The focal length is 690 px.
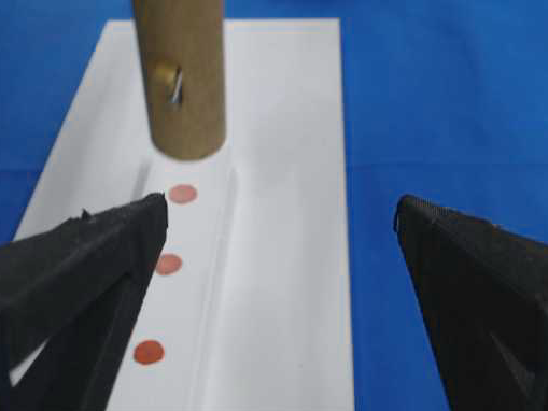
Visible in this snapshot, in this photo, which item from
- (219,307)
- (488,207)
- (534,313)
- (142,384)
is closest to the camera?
(534,313)

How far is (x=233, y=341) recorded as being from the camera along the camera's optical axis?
0.39 m

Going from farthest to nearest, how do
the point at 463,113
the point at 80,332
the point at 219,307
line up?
the point at 463,113
the point at 219,307
the point at 80,332

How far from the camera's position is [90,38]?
631 millimetres

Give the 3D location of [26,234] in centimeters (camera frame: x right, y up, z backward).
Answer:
(-16.4, -1.9, -45.3)

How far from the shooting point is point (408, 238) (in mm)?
155

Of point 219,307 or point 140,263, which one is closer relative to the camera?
point 140,263

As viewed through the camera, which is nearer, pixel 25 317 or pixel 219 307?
pixel 25 317

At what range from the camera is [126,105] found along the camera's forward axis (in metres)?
0.55

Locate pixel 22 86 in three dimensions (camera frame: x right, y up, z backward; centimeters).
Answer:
(-21.4, 10.1, -58.0)

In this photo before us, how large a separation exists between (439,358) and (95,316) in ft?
0.23

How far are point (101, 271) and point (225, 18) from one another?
555 millimetres

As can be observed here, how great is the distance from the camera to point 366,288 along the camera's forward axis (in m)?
0.42

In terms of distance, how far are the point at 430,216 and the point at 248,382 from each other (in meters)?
0.25

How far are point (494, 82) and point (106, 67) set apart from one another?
1.083 feet

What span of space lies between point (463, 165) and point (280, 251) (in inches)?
6.15

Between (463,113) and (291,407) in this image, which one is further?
(463,113)

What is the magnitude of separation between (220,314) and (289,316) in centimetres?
4.0

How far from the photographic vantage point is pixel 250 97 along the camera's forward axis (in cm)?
55.2

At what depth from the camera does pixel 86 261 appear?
118mm

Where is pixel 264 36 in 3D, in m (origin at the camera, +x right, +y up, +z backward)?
(-0.009, 0.154, -0.618)

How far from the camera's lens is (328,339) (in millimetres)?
387

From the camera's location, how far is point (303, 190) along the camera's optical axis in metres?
0.47
